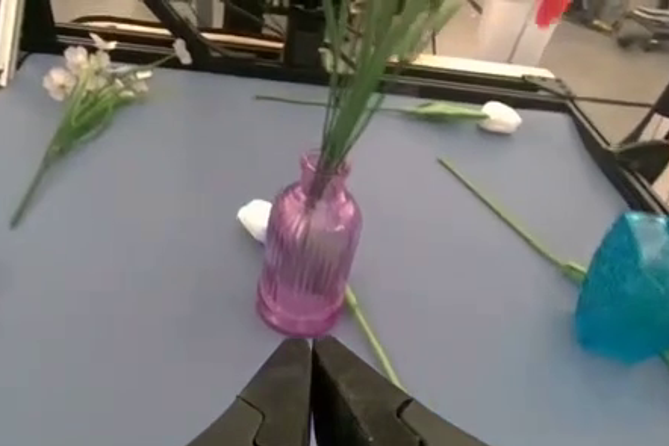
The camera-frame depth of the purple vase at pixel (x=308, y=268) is 316 millimetres.
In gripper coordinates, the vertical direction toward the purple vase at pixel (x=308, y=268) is down.
